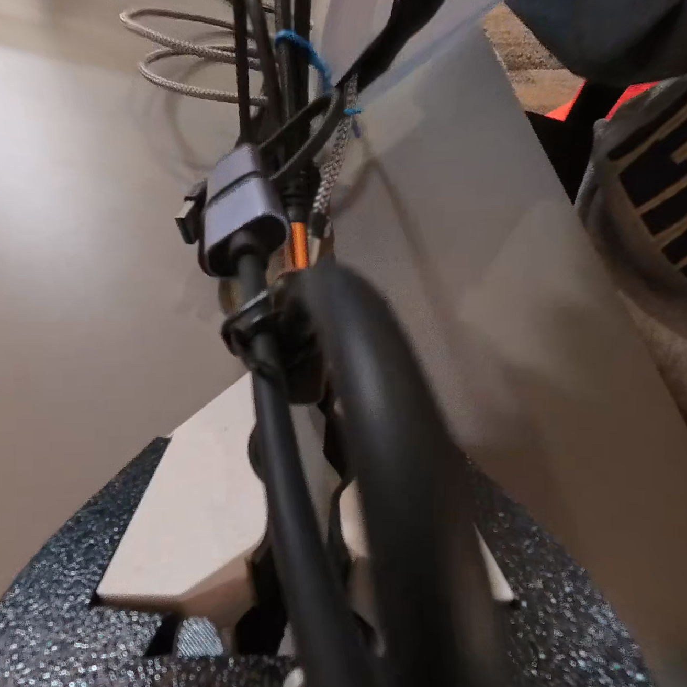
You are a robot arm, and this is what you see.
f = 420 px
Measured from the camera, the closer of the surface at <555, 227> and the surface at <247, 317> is the surface at <247, 317>.
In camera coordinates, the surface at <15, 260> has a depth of 17.7 centimeters.
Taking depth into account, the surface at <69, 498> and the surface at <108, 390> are 4.3 centimeters apart.
